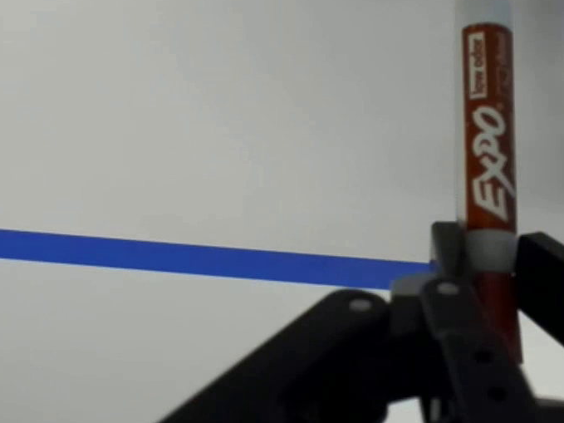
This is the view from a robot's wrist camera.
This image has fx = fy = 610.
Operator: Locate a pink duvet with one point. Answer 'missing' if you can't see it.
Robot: missing
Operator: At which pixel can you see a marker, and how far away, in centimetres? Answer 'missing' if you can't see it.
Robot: (489, 127), 16.6 cm
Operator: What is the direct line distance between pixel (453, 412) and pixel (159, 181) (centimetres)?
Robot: around 26.4 cm
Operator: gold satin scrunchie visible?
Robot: no
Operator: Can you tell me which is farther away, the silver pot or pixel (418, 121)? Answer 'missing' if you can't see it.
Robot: missing
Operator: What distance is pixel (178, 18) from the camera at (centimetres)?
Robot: around 27.0 cm
